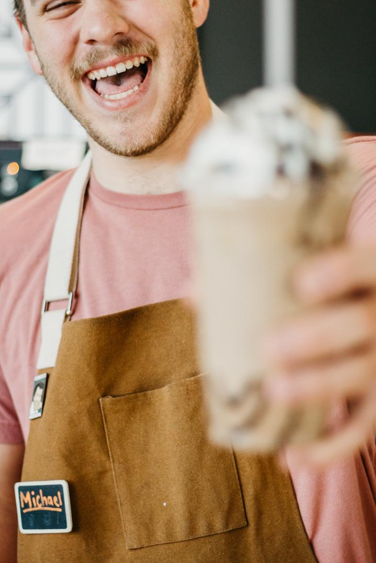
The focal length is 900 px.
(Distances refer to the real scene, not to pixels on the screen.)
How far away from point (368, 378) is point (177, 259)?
2.40ft

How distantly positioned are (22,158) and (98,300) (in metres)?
0.90

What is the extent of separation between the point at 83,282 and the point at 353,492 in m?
0.45

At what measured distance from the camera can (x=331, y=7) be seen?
220 cm

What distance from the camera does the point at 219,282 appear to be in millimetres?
511

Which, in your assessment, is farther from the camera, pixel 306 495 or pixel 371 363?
pixel 306 495

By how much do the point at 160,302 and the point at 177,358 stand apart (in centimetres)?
8

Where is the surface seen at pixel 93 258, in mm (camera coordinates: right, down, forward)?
(-132, -32, 1265)

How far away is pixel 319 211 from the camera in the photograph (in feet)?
1.67

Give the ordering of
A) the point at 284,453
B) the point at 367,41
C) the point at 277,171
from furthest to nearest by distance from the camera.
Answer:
the point at 367,41
the point at 284,453
the point at 277,171

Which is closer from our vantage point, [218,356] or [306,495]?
[218,356]

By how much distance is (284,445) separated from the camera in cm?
52

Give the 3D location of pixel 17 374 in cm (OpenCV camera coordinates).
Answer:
(-25, 13, 130)

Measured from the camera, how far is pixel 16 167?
2028 mm

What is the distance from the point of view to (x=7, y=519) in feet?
4.54

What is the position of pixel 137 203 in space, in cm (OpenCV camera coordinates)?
(-7, -11, 128)

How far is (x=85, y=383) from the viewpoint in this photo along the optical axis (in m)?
1.15

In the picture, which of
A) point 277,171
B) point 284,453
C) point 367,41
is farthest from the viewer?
point 367,41

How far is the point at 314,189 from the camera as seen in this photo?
50cm

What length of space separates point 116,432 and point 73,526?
13cm

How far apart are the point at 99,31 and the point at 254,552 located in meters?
0.69

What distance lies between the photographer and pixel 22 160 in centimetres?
204

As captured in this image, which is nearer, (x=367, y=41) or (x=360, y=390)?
(x=360, y=390)
